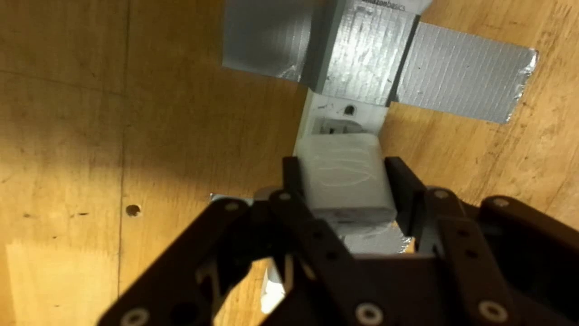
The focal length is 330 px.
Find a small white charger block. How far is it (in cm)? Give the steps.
Location: (344, 178)
Edge pixels: (336, 134), (356, 234)
Size in the image = sqrt((356 - 336)^2 + (234 - 134)^2) = 102 px
Actual size: about 5.1 cm
Depth = focal length * actual size / size in the image = 330 * 5.1 / 102 = 16.5 cm
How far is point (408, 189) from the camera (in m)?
0.14
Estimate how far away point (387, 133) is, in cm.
21.9
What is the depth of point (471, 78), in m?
0.21
